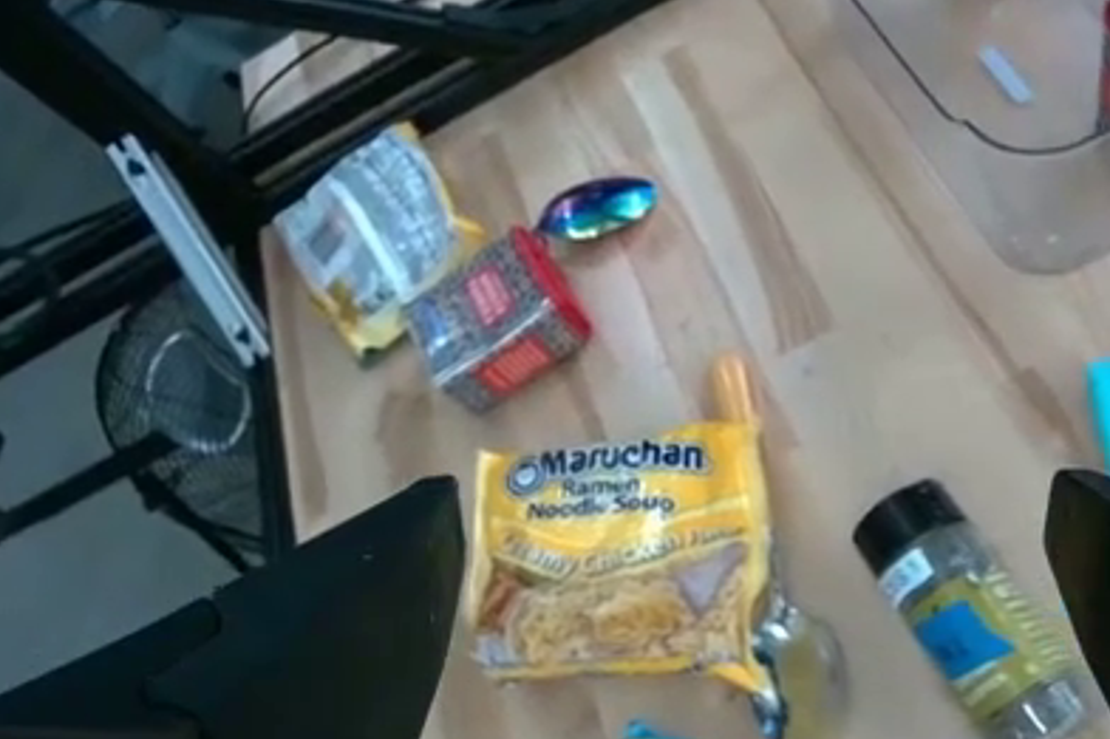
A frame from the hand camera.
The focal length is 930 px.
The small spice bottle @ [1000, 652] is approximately 40 mm in width.
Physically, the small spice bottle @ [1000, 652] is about 104 mm in length.
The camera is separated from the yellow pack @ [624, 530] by 406 mm.
